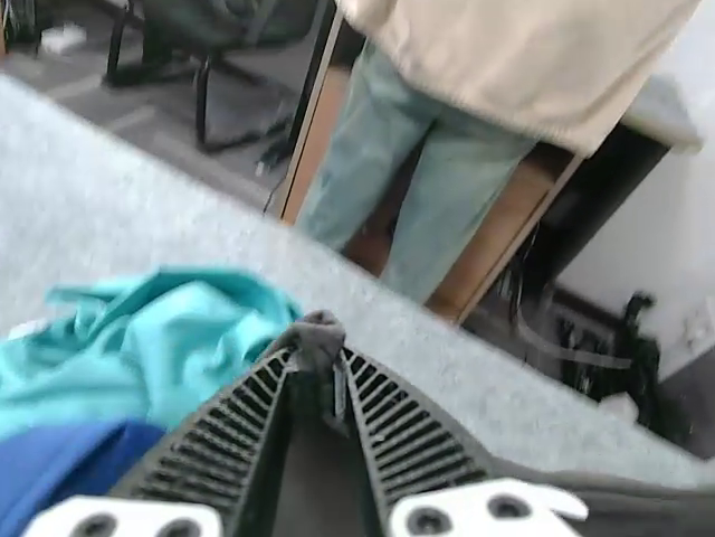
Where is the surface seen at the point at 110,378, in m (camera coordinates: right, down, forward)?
(-0.107, 0.052, 0.231)

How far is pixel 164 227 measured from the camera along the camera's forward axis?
38.3cm

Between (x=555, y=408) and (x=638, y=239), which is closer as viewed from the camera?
(x=555, y=408)

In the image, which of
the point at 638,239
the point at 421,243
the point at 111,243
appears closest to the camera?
the point at 111,243

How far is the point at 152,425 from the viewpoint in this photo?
209 mm

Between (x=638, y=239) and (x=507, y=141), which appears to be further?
(x=638, y=239)

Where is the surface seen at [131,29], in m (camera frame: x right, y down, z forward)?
(-0.860, -0.938, 2.048)

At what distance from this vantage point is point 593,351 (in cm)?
160.0

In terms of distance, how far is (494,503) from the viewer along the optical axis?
0.243ft

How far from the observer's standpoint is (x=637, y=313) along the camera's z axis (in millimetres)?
1586

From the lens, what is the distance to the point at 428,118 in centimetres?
79.5

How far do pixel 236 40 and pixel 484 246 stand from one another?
3.308 ft

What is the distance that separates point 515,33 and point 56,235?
57.6 cm

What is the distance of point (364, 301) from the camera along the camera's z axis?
397 mm

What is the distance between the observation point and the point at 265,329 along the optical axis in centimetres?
27.8

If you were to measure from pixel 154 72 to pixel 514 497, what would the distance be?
7.005 ft

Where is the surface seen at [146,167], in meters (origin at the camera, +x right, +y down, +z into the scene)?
(-0.165, -0.080, 0.423)

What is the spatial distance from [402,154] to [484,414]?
1.870 feet

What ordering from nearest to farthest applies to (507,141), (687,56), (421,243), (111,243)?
(111,243) → (507,141) → (421,243) → (687,56)

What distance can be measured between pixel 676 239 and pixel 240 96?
5.210 ft

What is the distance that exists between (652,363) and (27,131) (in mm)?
1556

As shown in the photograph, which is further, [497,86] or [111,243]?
[497,86]

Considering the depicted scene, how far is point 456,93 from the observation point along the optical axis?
27.88 inches
